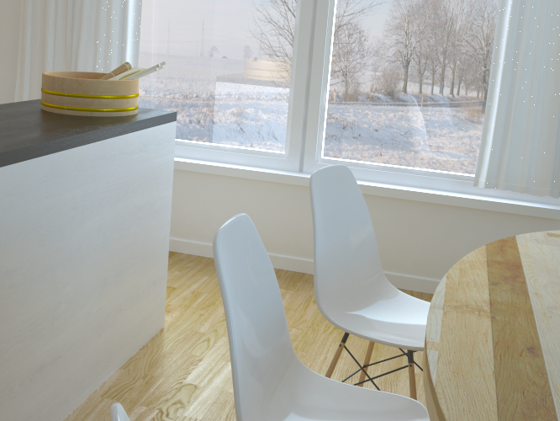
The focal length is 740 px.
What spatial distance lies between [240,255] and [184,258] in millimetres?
2595

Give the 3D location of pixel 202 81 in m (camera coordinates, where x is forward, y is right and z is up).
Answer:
(4.20, -0.45, 0.74)

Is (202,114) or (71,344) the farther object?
(202,114)

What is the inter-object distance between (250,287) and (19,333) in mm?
814

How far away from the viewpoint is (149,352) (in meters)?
3.06

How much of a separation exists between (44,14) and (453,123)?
2.38 meters

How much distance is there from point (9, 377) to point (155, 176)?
3.46 feet

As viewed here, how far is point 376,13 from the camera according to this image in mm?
3884

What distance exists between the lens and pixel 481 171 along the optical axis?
3780 millimetres

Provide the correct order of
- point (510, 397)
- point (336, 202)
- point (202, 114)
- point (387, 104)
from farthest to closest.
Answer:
point (202, 114) > point (387, 104) > point (336, 202) > point (510, 397)

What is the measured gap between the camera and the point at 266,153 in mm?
4186

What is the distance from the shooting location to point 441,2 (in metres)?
3.79

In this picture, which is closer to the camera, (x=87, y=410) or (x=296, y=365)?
(x=296, y=365)

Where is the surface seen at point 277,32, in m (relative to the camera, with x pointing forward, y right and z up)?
(4.03, -0.02, 0.98)

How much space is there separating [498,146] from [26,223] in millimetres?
2435

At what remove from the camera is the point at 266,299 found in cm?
181

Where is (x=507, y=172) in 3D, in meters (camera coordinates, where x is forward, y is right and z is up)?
(3.69, 1.11, 0.19)

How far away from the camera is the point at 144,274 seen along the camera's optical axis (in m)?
3.00

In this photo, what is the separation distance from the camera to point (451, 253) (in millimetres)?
3972

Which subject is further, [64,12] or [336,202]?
[64,12]

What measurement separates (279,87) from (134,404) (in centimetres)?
204

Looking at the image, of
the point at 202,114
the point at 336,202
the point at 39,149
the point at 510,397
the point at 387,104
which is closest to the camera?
the point at 510,397

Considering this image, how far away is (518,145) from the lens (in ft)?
12.0
